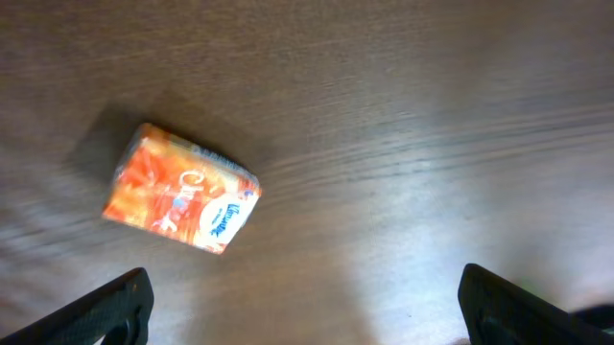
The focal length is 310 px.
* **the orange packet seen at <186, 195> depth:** 172 millimetres
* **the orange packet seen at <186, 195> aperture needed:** 75 millimetres
